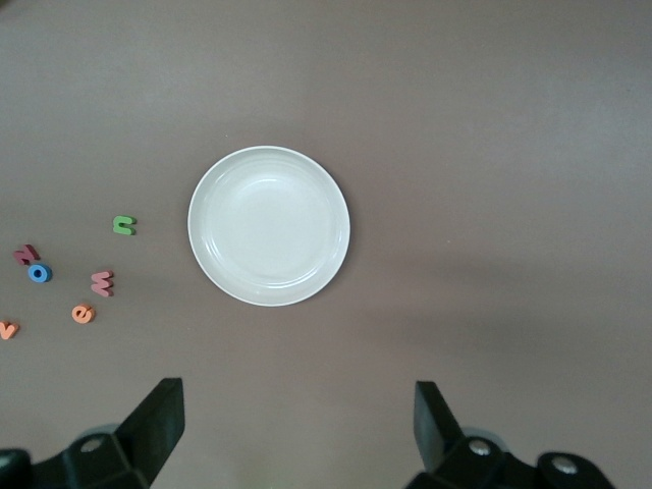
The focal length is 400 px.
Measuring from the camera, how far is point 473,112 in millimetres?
467

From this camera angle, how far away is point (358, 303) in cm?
52.4

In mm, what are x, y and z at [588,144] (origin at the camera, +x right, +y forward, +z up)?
(313, 471, 123)

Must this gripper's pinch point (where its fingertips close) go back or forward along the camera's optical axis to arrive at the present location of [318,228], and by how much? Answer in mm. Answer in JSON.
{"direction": "forward", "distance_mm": 332}

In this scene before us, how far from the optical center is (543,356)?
1.743ft

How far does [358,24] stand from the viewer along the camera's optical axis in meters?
0.451

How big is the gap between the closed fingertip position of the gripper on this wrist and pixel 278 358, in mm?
399

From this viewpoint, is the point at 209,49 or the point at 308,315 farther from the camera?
the point at 308,315

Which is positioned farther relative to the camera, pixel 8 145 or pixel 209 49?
pixel 8 145

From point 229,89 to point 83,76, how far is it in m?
0.180

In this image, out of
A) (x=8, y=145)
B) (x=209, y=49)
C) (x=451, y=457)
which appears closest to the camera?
(x=451, y=457)

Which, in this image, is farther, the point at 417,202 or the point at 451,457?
the point at 417,202

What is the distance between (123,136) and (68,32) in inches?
5.14

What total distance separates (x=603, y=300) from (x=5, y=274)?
801mm

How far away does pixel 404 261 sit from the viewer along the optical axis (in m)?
0.509

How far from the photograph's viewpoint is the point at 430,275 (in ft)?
1.679

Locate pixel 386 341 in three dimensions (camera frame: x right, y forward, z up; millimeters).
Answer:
(79, 534, -130)

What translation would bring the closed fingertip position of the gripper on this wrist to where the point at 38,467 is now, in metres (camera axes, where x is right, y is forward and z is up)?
(-0.067, -0.059, 0.000)

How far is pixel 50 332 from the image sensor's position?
54.9 cm

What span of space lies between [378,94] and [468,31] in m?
0.122

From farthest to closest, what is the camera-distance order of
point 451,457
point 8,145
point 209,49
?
point 8,145 → point 209,49 → point 451,457

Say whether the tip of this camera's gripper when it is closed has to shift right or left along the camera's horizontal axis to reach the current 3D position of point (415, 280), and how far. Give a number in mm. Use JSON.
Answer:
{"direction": "right", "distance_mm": 123}

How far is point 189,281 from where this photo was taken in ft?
1.726

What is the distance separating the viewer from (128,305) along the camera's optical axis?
537 mm

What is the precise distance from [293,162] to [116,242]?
0.261 meters

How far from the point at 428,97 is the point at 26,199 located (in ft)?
1.722

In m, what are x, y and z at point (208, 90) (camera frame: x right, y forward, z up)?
(-0.144, 0.471, 0.187)
